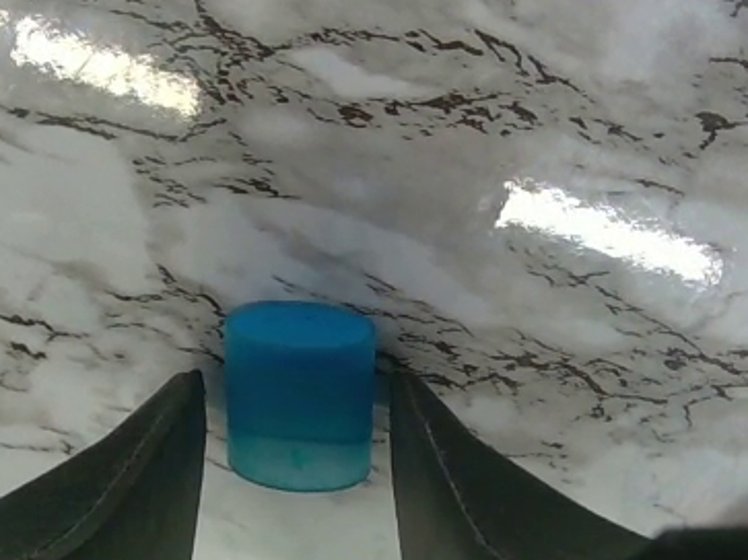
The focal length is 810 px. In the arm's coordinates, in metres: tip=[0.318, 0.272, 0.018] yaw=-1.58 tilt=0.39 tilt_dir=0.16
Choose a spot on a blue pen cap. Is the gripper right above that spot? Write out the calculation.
Blue pen cap: pixel (297, 355)
Going straight down, the gripper lands at: (295, 395)
Error right in the image: about 0.001 m
Error up in the image: about 0.014 m
Image right, in the arm's axes = (cos(yaw), sin(yaw)) = (cos(-1.58), sin(-1.58)) = (-0.009, -1.000)
Image up, in the arm's axes = (-sin(yaw), cos(yaw)) = (1.000, -0.009)
Move = error right * image right + error up * image up = 0.001 * (-0.009, -1.000) + 0.014 * (1.000, -0.009) = (0.014, -0.001) m
Goal = tip + move = (0.318, 0.272) + (0.014, -0.001) = (0.332, 0.271) m
Length of the move = sqrt(0.014^2 + (-0.001)^2) = 0.014 m
Lined up (within 0.02 m)? 0.014 < 0.02, so yes
